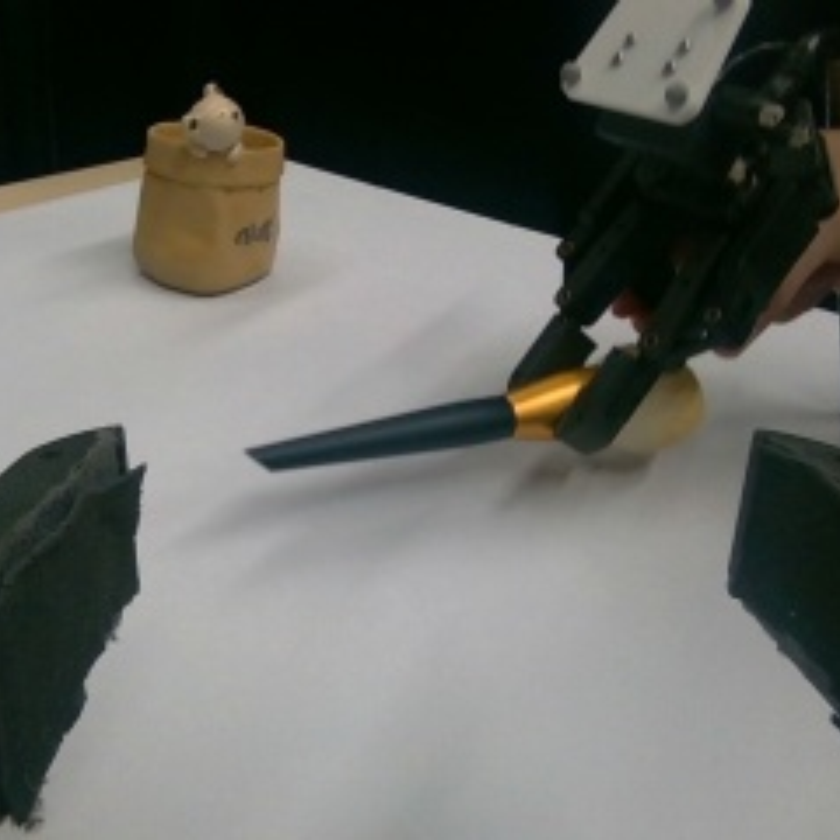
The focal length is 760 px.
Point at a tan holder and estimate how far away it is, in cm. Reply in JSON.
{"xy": [204, 243], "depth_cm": 40.2}
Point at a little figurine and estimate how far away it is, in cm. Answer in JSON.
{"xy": [215, 117], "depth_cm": 36.8}
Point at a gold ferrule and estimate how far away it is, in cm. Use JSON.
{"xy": [540, 400], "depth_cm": 28.3}
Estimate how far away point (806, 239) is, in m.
0.253
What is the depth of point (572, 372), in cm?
29.2
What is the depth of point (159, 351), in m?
0.359
